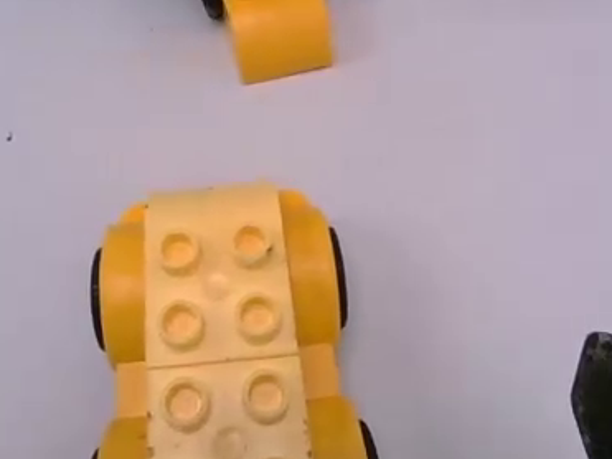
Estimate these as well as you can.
fingertips to the car @ (x=223, y=352) ... 1.6 inches.
